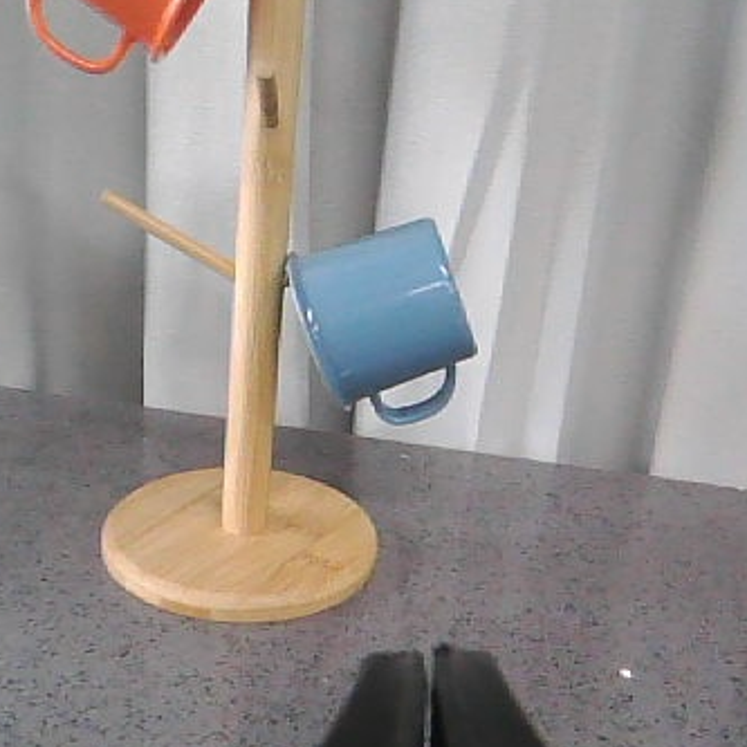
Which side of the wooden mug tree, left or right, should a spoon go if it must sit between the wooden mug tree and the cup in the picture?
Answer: right
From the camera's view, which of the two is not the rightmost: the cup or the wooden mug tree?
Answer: the wooden mug tree
